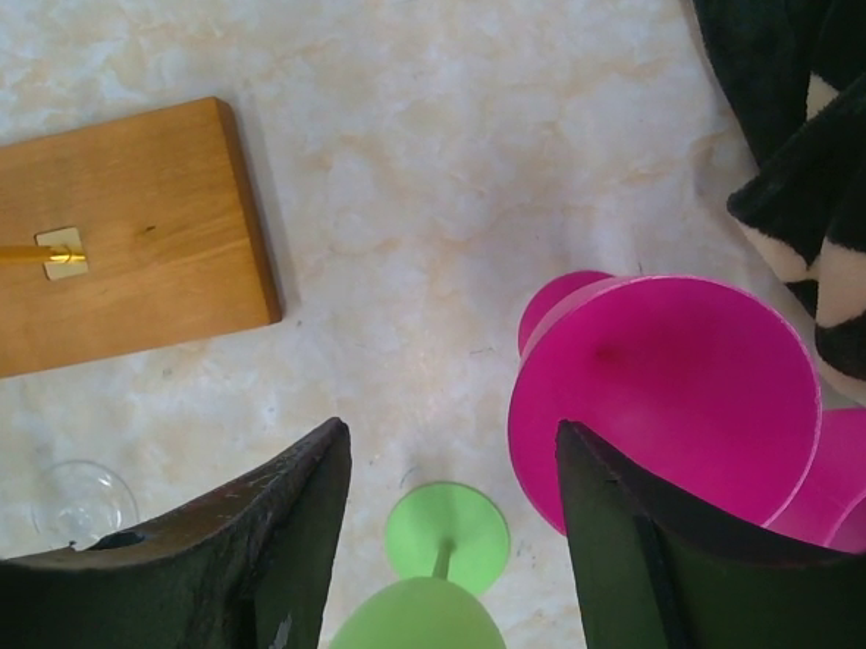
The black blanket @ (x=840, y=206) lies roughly nineteen centimetres from the fingertips.
